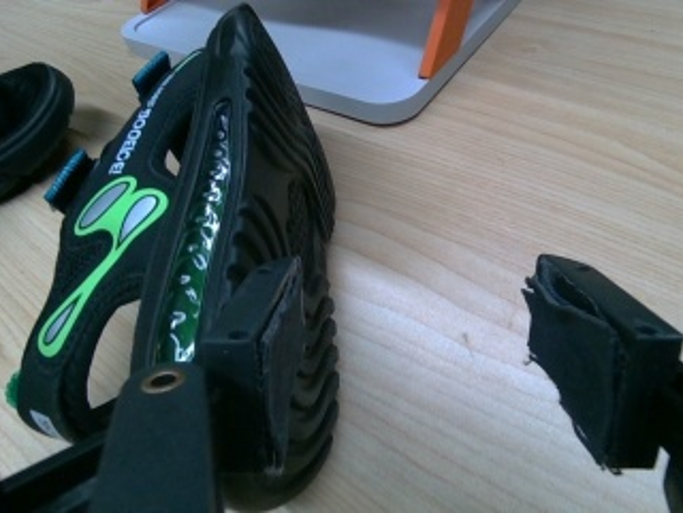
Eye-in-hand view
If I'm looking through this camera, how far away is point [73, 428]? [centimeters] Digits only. 13.1
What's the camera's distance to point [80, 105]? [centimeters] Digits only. 31.1
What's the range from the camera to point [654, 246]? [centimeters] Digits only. 17.8
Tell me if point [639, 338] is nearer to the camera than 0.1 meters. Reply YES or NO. YES
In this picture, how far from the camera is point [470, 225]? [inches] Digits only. 7.9
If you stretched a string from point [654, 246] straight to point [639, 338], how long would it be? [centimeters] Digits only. 14.3
